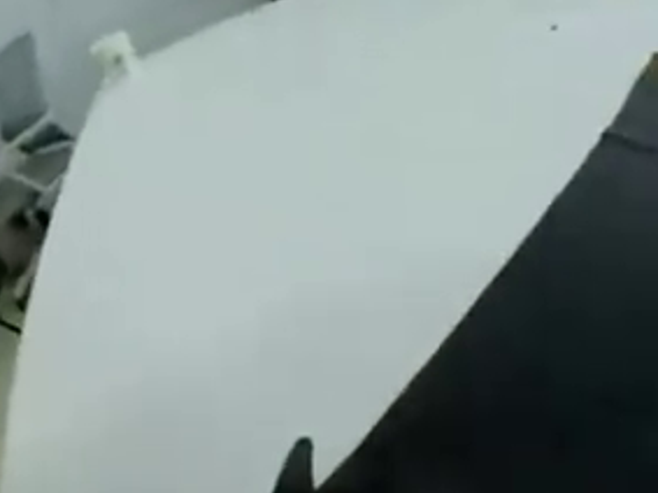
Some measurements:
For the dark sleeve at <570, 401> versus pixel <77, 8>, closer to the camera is the dark sleeve at <570, 401>.
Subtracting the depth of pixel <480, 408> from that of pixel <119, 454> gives 0.03m.
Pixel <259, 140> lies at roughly 0.35m from the camera.
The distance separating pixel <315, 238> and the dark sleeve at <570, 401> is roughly 0.14m.
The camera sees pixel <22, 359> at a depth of 0.25m.
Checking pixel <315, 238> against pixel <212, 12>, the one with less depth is pixel <315, 238>.
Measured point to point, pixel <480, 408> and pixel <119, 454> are 0.14m apart.
